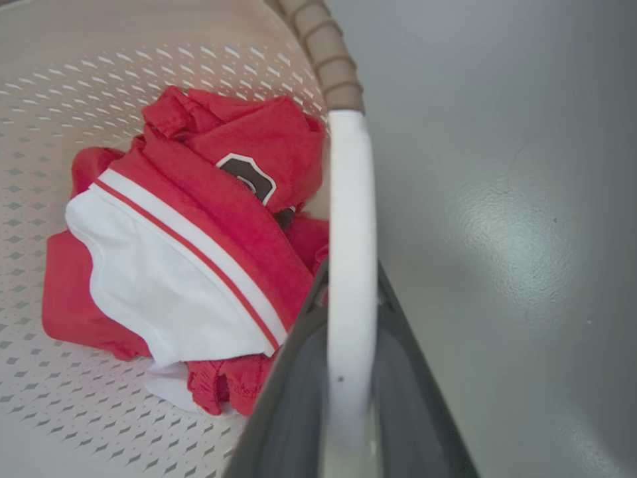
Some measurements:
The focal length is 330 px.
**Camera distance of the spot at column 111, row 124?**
It's 0.217 m away.

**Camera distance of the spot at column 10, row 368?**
It's 0.194 m away.

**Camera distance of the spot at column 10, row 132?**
It's 0.192 m away.

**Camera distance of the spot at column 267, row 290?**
It's 0.165 m away.

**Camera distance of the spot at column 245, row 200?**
It's 0.179 m away.

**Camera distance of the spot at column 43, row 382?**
It's 0.196 m away.

